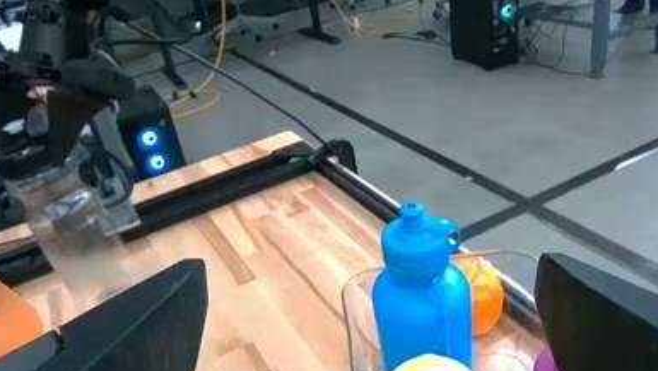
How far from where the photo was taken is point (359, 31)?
483.4cm

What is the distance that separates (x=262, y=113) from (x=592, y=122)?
1.85 meters

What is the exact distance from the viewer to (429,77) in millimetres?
3791

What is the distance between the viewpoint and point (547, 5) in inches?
130.21

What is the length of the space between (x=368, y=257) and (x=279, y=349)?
0.17 metres

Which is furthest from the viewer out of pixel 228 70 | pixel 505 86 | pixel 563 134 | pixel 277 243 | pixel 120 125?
pixel 228 70

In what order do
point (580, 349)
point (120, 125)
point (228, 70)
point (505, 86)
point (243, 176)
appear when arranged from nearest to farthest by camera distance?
point (580, 349) → point (243, 176) → point (120, 125) → point (505, 86) → point (228, 70)

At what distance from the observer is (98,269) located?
600 millimetres

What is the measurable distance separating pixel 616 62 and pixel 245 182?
3370 mm

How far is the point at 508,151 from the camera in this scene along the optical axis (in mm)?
2741

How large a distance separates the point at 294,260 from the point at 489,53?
124.01 inches

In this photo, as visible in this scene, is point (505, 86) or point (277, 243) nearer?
point (277, 243)

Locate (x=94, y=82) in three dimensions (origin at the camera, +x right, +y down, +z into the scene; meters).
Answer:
(-0.211, -0.092, 0.505)

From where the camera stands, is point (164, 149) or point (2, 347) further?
point (164, 149)

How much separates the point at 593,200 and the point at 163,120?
1.81 m

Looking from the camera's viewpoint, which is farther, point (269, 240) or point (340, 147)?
point (340, 147)

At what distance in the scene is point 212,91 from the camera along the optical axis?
394.9 centimetres

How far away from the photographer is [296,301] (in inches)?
24.56

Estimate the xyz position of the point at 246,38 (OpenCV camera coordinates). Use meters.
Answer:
(-0.715, -1.275, 4.890)

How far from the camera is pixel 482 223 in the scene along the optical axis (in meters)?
2.26

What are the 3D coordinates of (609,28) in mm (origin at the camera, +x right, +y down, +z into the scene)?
(1528, -857, 3043)

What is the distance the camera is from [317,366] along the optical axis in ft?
1.76

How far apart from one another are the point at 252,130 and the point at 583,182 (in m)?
1.77
